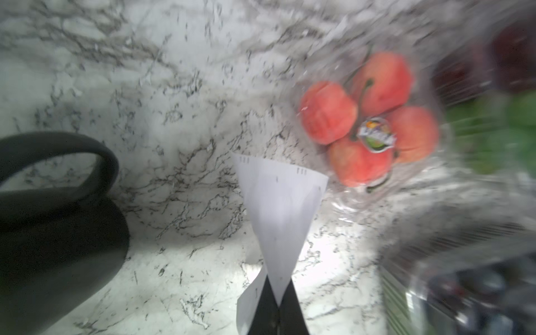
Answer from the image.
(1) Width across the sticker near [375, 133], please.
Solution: Roughly 20 millimetres.
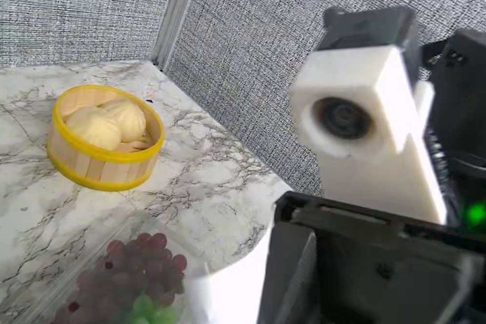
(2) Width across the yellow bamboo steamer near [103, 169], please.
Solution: Roughly 143 millimetres.
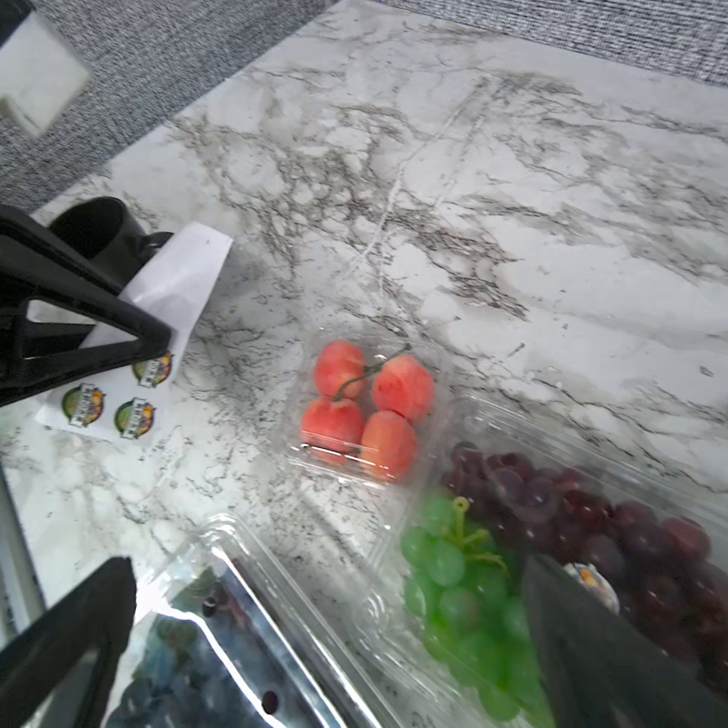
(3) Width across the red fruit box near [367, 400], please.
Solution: Roughly 117 millimetres.
